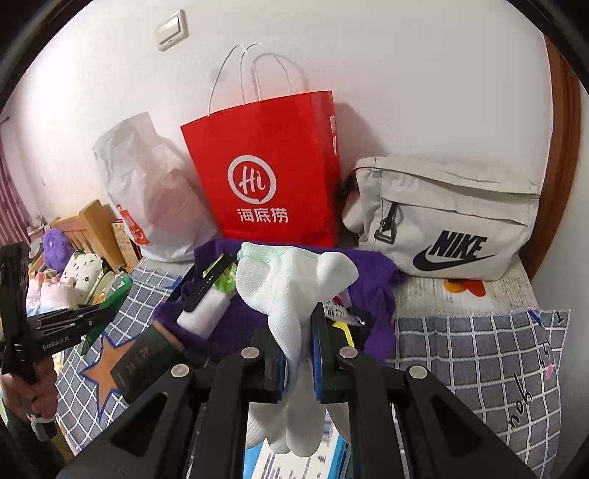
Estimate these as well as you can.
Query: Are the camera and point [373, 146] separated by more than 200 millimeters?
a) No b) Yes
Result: b
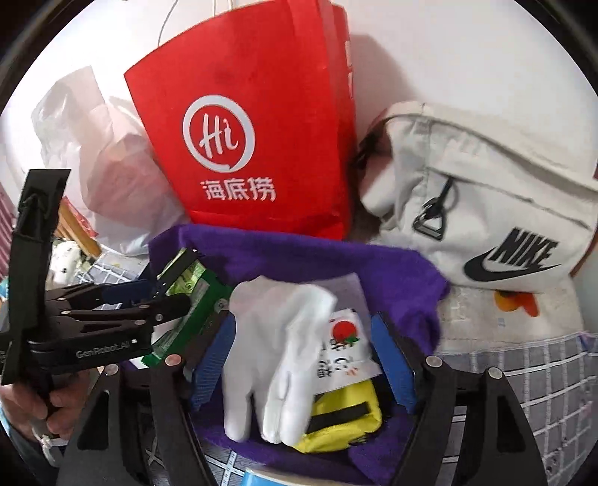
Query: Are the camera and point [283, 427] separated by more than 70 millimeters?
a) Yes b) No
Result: a
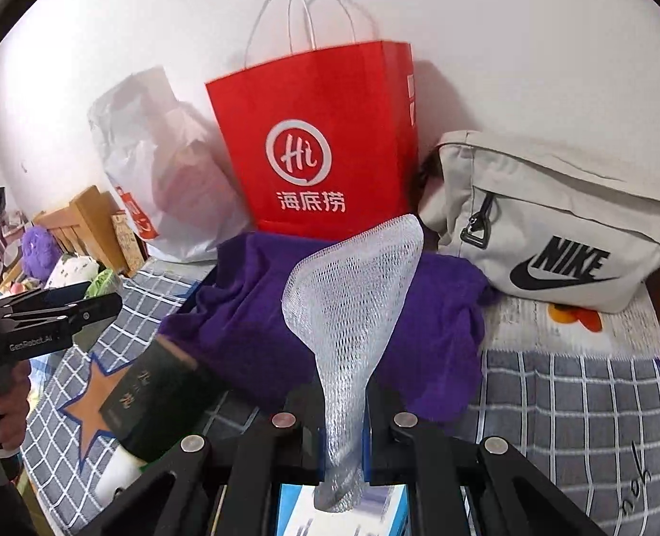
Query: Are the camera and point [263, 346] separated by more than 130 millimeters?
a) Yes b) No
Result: a
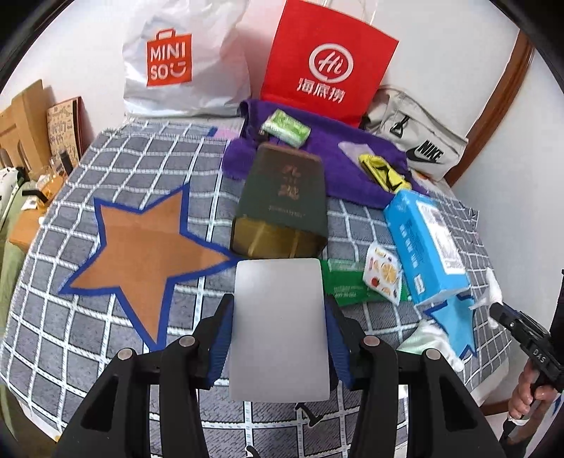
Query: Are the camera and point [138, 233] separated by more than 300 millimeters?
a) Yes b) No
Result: b
